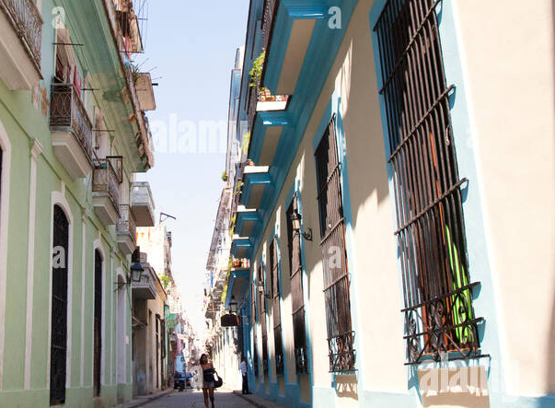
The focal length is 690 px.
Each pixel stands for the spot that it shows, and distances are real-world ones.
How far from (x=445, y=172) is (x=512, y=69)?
1283 millimetres

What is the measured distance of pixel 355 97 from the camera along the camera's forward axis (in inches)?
295

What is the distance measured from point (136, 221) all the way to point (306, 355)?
10.7 meters

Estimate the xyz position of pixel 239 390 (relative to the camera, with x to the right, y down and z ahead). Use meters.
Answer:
(-1.94, 9.23, 34.27)

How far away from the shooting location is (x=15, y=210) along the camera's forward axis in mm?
9041

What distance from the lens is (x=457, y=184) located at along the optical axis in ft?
15.5

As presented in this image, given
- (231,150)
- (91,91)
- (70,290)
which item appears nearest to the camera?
(70,290)

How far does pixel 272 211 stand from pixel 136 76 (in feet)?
18.1

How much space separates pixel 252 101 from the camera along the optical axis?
557 inches

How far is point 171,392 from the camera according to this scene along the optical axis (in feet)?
113

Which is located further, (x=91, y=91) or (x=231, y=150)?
(x=231, y=150)

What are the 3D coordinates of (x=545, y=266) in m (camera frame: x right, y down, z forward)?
(1.36, 0.32, 3.72)

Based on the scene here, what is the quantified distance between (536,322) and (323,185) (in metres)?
6.40

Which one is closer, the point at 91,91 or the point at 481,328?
the point at 481,328

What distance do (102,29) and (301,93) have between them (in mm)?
5305

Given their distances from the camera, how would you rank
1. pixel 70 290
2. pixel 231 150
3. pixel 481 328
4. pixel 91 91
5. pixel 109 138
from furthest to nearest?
pixel 231 150
pixel 109 138
pixel 91 91
pixel 70 290
pixel 481 328

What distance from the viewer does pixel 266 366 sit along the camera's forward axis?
791 inches

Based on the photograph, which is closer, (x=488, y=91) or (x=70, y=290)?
(x=488, y=91)

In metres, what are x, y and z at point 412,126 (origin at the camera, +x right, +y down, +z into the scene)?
(1.07, -0.63, 5.66)

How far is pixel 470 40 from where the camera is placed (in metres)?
4.40

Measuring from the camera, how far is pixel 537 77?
364cm

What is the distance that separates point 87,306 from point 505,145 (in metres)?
11.7

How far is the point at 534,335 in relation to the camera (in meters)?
3.87
